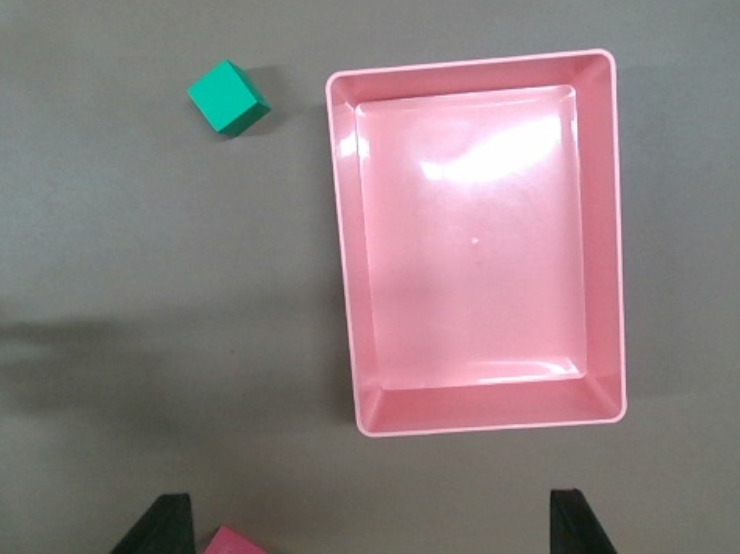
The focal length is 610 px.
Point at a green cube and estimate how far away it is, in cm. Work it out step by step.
Location: (227, 99)
Opposite edges: (208, 73), (247, 125)
Size in pixels = √((247 - 208)² + (125 - 73)²) = 65 px
Actual size ≈ 5.8 cm
Depth = focal length · actual size / size in pixels = 610 · 5.8 / 65 = 54.4 cm
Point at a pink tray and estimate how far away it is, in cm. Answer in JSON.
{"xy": [440, 246], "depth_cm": 62.1}
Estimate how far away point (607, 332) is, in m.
0.56
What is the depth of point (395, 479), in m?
0.66
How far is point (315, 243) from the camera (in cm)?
62.7
